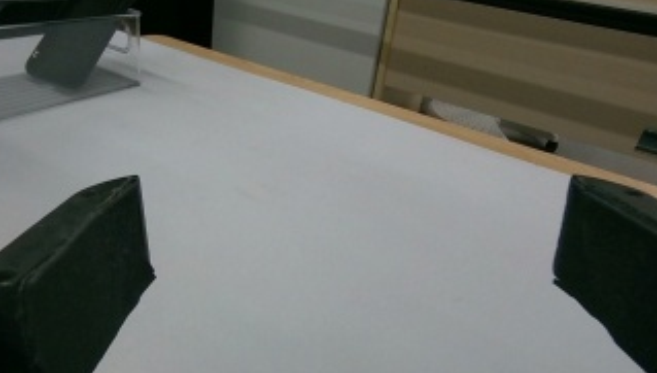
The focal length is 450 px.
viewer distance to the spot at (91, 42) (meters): 0.39
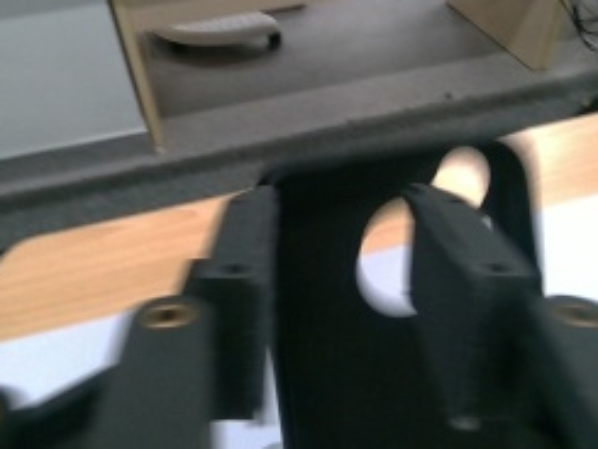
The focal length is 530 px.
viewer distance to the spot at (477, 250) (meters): 0.09
